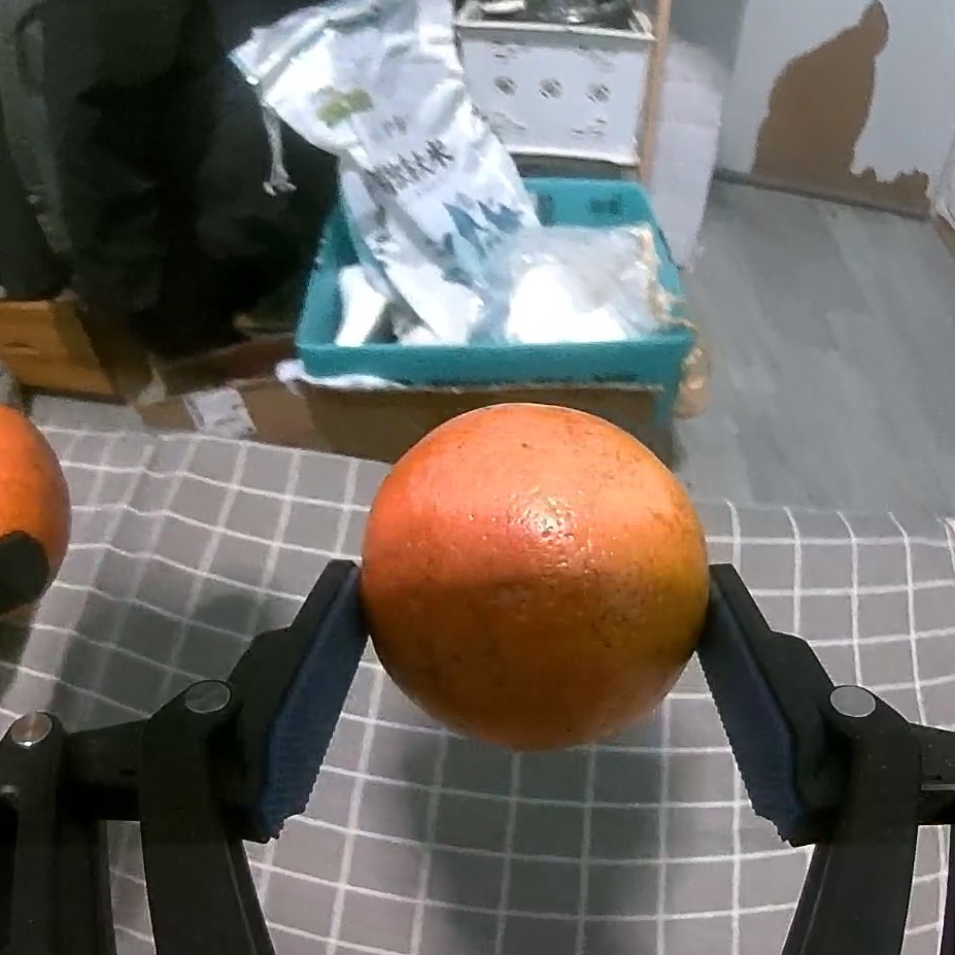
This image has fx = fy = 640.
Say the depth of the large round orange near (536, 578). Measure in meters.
0.090 meters
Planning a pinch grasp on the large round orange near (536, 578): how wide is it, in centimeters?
5.8 centimeters
